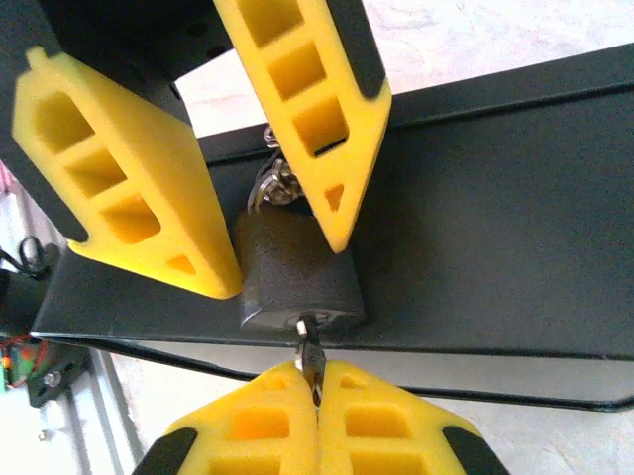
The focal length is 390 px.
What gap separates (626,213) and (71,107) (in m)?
0.126

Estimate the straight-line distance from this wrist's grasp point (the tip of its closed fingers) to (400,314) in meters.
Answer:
0.028

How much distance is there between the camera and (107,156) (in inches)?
3.23

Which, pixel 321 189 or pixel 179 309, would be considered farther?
pixel 179 309

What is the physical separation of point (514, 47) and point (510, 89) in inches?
11.39

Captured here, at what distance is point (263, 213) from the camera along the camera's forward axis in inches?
4.23

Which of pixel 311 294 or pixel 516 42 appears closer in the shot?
pixel 311 294

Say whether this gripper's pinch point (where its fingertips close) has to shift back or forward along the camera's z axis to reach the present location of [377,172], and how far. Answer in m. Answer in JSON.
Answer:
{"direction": "forward", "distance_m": 0.031}

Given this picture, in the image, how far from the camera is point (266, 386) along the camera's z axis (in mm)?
79

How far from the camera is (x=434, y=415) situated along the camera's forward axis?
0.217 feet

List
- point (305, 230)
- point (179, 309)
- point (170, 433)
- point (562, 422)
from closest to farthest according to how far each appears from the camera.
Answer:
1. point (170, 433)
2. point (305, 230)
3. point (179, 309)
4. point (562, 422)

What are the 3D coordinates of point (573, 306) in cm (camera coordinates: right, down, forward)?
(5.9, 1.5, 8.7)

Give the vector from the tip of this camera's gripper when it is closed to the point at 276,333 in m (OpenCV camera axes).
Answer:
(-0.012, -0.008, 0.019)

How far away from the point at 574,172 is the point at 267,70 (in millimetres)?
81

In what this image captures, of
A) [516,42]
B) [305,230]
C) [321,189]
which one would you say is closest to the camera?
[321,189]

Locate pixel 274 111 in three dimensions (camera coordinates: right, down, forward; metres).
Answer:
(-0.008, -0.026, 0.081)

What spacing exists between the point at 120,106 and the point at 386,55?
0.380 metres

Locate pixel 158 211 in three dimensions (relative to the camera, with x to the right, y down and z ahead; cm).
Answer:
(-3.3, -0.6, 8.4)

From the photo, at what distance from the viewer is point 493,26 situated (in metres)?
0.366

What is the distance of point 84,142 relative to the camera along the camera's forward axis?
7.9 centimetres

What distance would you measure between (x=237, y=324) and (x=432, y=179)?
7.3 cm

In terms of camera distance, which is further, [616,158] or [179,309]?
[179,309]

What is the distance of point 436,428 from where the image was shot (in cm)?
6.2

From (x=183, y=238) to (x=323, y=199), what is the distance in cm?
3.2

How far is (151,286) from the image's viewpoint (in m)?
0.142

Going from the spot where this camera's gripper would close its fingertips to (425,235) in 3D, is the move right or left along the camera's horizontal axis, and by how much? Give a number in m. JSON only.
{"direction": "right", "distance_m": 0.030}

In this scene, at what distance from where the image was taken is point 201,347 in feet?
0.444
